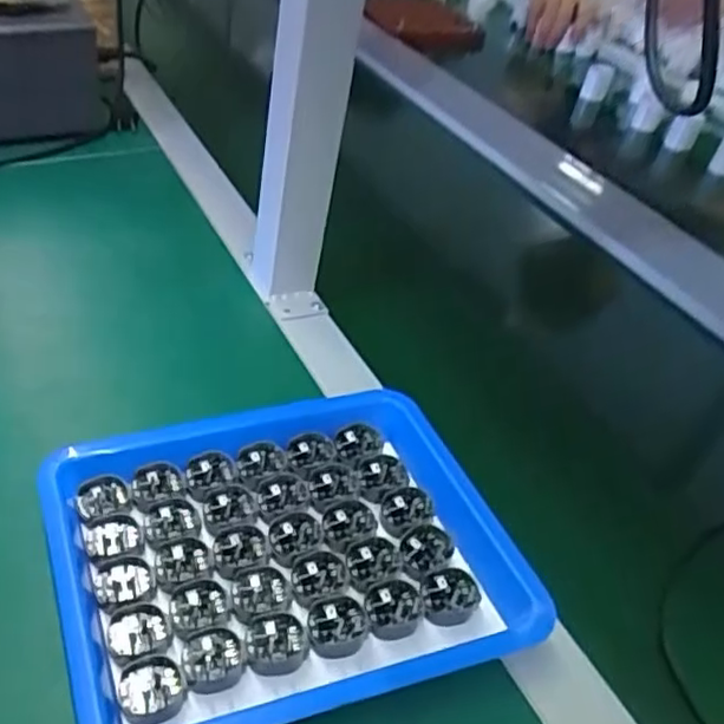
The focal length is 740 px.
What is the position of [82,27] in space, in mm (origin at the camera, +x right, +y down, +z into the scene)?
(-265, -313, 687)

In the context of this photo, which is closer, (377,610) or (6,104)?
(377,610)

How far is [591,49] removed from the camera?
1.240m

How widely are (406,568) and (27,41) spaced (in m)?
0.575

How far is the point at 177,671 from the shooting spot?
30.0 cm

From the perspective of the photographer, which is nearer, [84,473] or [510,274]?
[84,473]

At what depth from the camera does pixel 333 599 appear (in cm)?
34.1

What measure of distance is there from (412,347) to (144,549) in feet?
5.682

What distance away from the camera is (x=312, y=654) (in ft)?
1.062

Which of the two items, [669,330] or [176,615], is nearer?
[176,615]

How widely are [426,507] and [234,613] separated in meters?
0.120

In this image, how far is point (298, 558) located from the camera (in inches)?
14.05

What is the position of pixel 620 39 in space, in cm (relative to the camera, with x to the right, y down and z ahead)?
(38.5, -48.6, 123.3)

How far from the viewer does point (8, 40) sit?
63.7 cm

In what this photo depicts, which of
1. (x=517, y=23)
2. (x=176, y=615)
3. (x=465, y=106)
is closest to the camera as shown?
(x=176, y=615)

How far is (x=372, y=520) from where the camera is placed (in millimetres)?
385

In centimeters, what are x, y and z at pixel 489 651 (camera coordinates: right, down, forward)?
(5.4, 12.7, 32.2)

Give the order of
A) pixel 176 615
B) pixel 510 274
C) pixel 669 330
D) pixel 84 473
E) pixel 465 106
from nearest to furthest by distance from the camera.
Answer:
pixel 176 615, pixel 84 473, pixel 465 106, pixel 669 330, pixel 510 274

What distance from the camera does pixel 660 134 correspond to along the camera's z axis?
39.40 inches

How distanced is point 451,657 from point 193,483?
0.511 feet

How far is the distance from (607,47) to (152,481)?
112.5cm

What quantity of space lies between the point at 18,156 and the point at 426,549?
0.557 m

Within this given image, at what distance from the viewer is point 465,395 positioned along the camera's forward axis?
214.1 cm
